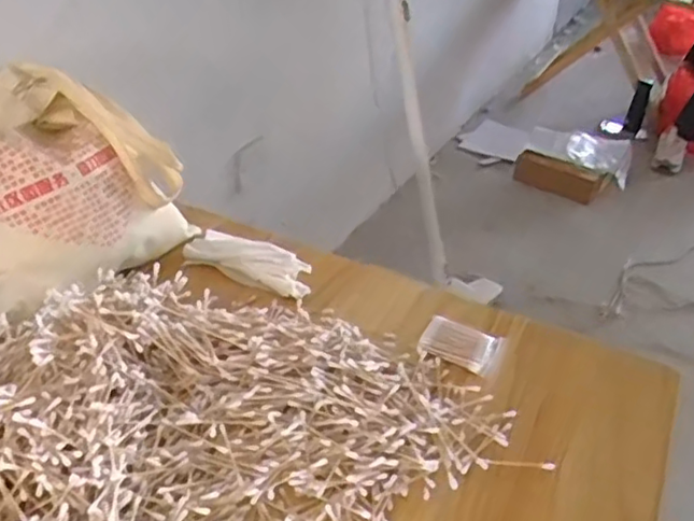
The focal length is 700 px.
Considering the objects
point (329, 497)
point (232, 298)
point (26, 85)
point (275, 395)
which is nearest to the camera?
point (329, 497)

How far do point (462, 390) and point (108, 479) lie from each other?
34.9 cm

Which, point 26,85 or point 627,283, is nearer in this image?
point 26,85

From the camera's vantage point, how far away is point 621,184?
203.3 cm

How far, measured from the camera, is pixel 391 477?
0.614 m

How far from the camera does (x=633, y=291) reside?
1.647 m

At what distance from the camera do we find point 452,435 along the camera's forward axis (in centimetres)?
66.0

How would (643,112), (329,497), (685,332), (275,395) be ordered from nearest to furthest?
(329,497) → (275,395) → (685,332) → (643,112)

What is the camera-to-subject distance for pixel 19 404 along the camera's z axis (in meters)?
0.578

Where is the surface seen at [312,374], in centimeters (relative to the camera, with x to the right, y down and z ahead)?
(-3.4, 11.3, 69.6)

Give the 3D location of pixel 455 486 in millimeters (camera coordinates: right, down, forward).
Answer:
(97, 201, 620)

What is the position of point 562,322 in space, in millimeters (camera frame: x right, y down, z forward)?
(510, 146, 1638)

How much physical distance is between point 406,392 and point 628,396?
0.275 m

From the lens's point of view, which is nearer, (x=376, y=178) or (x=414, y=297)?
(x=414, y=297)

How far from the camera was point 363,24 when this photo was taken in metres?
1.324

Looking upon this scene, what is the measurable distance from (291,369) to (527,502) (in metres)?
0.256

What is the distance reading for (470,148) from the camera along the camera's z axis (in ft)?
6.814

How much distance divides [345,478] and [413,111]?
929 millimetres

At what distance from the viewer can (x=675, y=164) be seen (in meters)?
2.164

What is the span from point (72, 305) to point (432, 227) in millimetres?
1022

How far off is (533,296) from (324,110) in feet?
2.190

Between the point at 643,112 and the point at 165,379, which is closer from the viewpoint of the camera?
the point at 165,379

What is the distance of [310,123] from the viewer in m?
1.642
